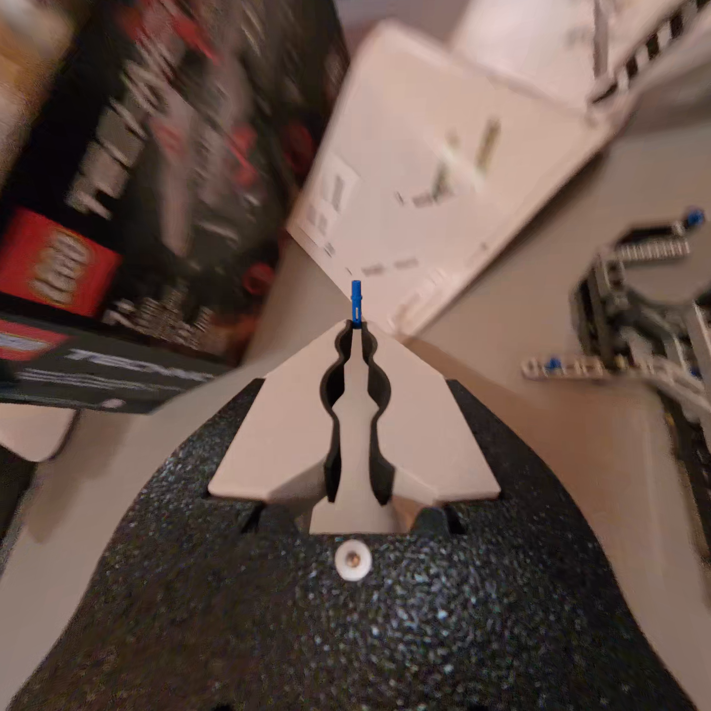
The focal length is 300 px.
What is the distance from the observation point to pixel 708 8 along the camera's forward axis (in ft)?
0.395

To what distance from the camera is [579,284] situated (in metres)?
0.158

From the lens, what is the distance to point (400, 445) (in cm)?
7.5

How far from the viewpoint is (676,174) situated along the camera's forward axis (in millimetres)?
166

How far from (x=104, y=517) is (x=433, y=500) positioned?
0.927ft

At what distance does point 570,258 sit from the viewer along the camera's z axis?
173 millimetres

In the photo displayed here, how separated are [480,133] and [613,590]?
0.187m

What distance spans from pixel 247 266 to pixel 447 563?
0.197 metres

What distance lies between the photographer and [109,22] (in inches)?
4.20

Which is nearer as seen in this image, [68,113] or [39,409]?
[68,113]

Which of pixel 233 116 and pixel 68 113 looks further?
pixel 233 116

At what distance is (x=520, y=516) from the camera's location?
0.198ft

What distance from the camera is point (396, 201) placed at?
181mm

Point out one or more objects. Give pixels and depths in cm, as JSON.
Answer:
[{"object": "box", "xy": [154, 173], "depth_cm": 13.2}, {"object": "blue pin", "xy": [356, 302], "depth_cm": 14.7}, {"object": "booklet", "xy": [442, 173], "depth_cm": 16.5}]

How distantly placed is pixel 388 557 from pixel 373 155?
202 mm

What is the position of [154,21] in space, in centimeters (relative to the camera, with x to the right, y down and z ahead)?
(-8.0, -13.2, 11.8)

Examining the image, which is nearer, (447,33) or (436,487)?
(436,487)

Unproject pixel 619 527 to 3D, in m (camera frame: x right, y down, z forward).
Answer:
(0.127, 0.083, 0.143)
